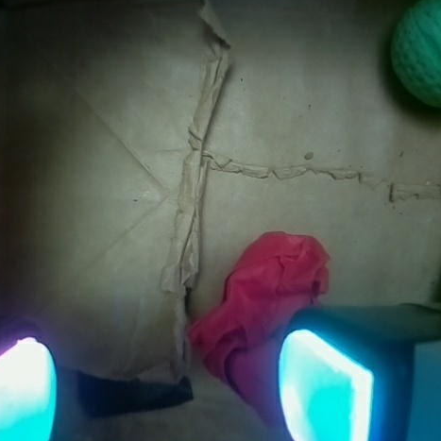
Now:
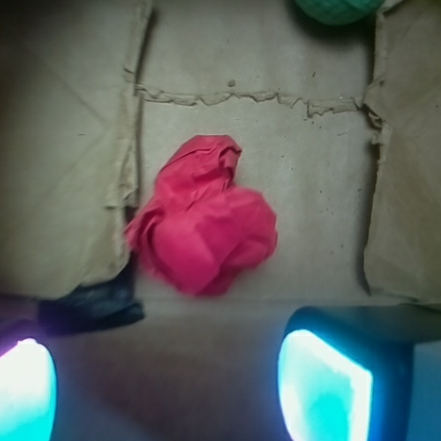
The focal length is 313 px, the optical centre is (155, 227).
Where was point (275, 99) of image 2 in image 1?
[356, 178]
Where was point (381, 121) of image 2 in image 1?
out of view
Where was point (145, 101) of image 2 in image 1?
[210, 169]
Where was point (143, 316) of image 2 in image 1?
[189, 399]
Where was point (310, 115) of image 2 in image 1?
[392, 200]
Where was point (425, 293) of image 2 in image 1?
out of view
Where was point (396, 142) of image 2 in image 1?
out of view
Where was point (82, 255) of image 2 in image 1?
[131, 336]
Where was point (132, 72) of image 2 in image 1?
[200, 138]
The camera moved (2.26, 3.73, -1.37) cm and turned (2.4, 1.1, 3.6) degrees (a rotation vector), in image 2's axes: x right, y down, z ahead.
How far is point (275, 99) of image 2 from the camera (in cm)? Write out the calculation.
Match in image 1: (356, 178)
Lens distortion: too large to triangulate
Depth by eye ≈ 13.5 cm
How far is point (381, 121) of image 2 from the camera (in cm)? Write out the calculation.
Match in image 1: out of view, so can't triangulate
Depth by eye ≈ 12.4 cm
